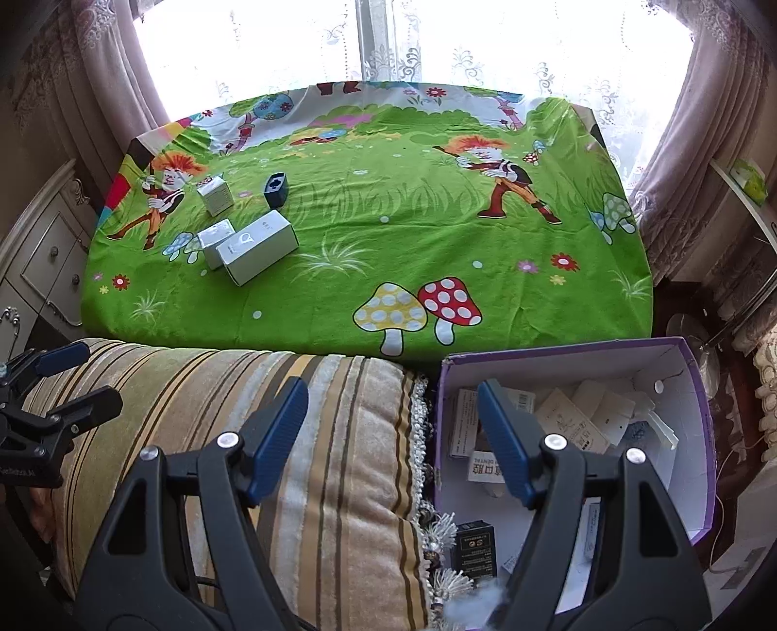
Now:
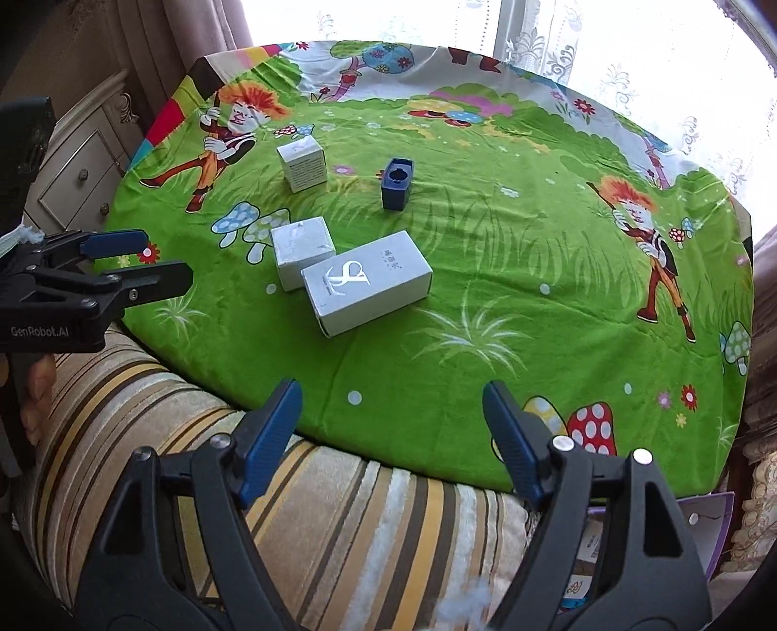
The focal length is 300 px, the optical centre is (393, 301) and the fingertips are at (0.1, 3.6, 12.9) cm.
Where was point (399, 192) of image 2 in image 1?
[275, 193]
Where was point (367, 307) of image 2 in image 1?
[256, 256]
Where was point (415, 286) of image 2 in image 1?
[283, 236]
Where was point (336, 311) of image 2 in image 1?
[235, 260]
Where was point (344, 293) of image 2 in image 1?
[240, 250]
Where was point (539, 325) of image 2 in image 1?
[381, 241]
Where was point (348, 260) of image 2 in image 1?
[242, 234]
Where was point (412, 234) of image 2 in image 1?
[288, 216]
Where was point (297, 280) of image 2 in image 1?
[217, 259]
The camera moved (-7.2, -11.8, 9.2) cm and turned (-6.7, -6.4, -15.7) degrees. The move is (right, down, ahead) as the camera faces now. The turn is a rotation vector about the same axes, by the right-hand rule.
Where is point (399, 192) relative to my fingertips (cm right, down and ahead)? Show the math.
In image 1: (275, 193)
Lens distortion: too large to triangulate
Estimated depth ≈ 25.6 cm
Right of the camera ≈ 0.5 cm
Down from the camera ≈ -9.7 cm
Offset = (right, down, depth) − fingertips = (0.5, -9.7, 25.6) − (0.1, 3.6, 12.9) = (0.4, -13.3, 12.7) cm
Between the fingers? no
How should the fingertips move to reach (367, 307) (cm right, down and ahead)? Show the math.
In image 1: (256, 256)
Lens distortion: too large to triangulate
Estimated depth ≈ 20.2 cm
Right of the camera = (x − centre x) × depth / focal length = (367 − 393) × 20.2 / 300 = -1.8 cm
Down from the camera = (y − centre y) × depth / focal length = (307 − 301) × 20.2 / 300 = 0.4 cm
Offset = (right, down, depth) − fingertips = (-1.8, 0.4, 20.2) − (0.1, 3.6, 12.9) = (-1.9, -3.2, 7.3) cm
Between the fingers? no
